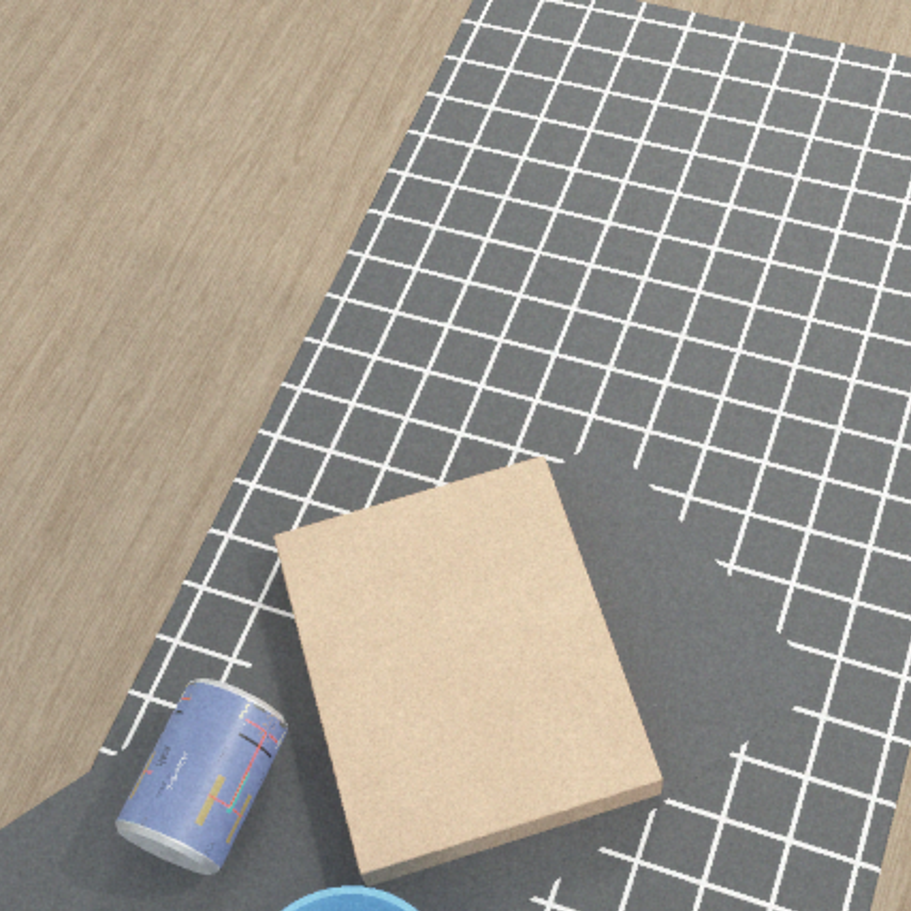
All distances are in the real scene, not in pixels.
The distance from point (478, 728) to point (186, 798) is 19.5 centimeters.
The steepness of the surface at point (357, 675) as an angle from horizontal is 0 degrees.
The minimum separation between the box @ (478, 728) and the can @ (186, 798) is 2.3 centimeters.
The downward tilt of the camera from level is 60 degrees.
